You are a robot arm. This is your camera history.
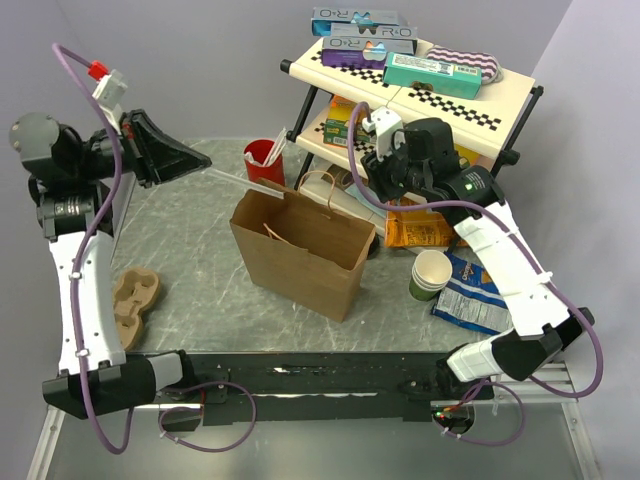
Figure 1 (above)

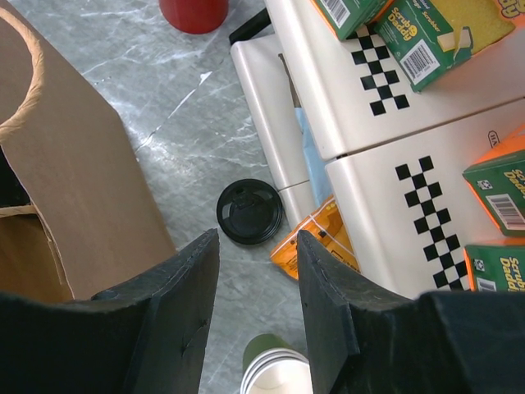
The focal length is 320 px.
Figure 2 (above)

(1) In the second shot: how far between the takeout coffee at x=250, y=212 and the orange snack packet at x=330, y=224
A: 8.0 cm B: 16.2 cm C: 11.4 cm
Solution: C
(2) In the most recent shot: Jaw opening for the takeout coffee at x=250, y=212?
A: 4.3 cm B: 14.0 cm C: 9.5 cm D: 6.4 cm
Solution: C
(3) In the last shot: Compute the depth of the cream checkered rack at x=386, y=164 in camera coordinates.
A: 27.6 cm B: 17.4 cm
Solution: A
